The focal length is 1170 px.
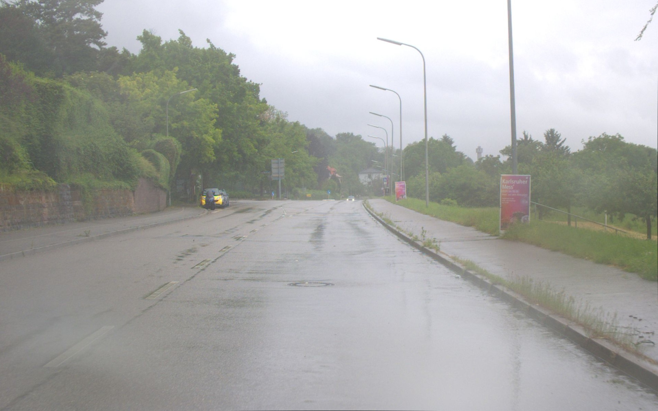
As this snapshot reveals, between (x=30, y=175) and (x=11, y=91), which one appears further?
(x=11, y=91)

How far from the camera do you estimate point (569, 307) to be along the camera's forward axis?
12807 mm

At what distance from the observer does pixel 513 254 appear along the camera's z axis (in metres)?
23.7

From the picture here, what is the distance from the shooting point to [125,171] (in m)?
58.0

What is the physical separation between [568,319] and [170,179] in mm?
59316

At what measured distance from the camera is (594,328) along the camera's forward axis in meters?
11.6

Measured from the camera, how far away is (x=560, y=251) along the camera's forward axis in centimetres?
2379

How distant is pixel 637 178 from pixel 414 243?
36551mm

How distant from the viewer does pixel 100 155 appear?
172ft

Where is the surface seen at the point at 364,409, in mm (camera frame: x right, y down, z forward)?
(264, 1438, 8164)

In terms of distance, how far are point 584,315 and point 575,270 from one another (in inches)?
277

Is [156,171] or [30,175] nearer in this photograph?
[30,175]

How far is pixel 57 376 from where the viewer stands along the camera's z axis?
966 cm

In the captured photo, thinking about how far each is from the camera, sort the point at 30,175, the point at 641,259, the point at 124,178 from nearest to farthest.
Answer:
the point at 641,259, the point at 30,175, the point at 124,178

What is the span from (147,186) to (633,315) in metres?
48.4

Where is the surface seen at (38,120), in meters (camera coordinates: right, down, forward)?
(-11.32, -3.17, 46.06)

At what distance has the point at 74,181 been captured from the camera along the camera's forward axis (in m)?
47.9

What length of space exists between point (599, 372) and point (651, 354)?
0.46 metres

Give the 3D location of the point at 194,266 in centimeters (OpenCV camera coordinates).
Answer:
(-251, 124, 2230)

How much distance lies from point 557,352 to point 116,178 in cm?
4651

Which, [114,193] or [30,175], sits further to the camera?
[114,193]

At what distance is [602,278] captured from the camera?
1736 centimetres

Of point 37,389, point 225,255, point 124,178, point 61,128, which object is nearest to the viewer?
point 37,389
